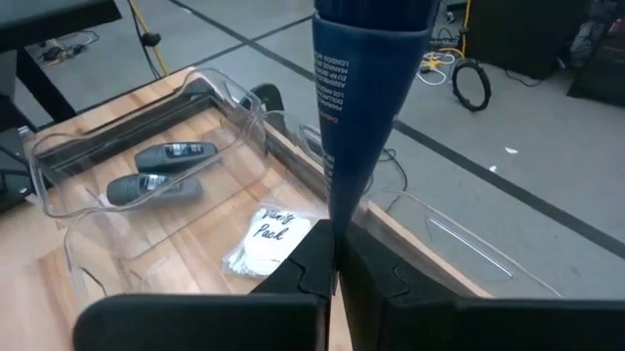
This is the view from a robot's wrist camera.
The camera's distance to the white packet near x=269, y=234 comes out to 14 in.
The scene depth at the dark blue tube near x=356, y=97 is 3 in.
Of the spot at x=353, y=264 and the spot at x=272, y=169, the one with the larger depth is the spot at x=272, y=169.
